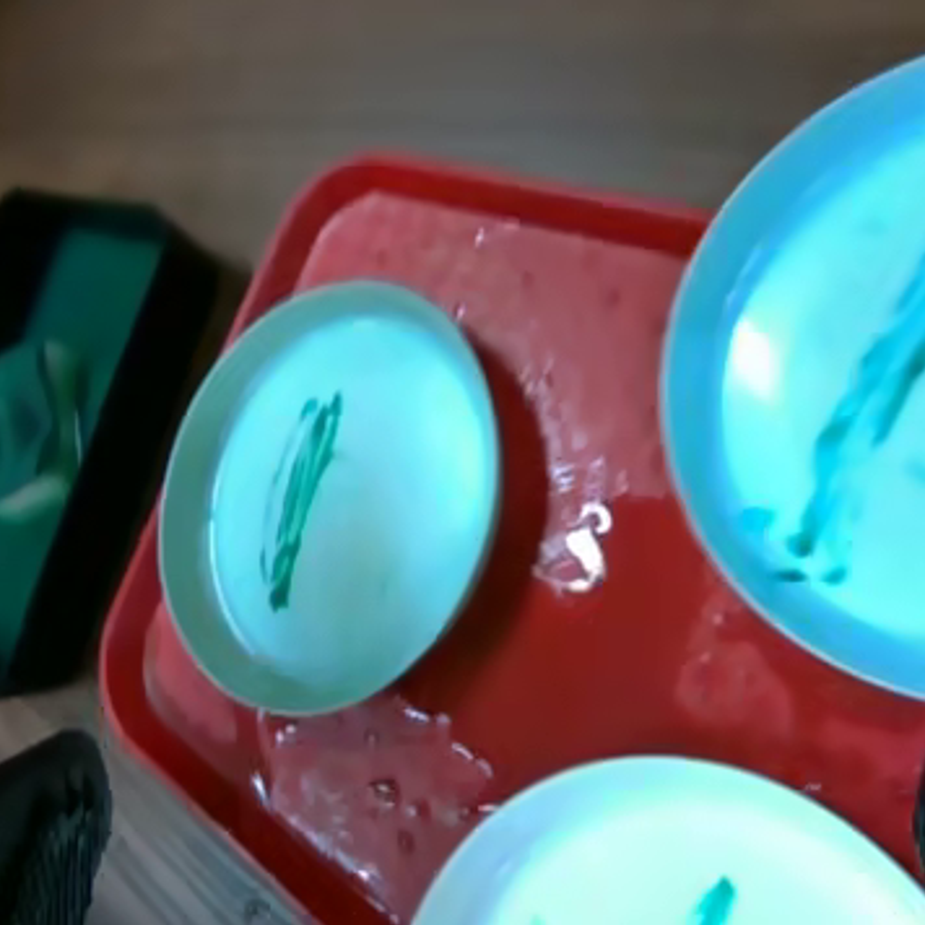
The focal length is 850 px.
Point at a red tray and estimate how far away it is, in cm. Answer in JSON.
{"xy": [609, 658], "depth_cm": 29.2}
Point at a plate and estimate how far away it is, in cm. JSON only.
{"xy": [331, 468], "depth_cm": 37.1}
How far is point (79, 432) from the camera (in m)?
0.467
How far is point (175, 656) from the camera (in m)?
0.396
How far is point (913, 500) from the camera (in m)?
0.252
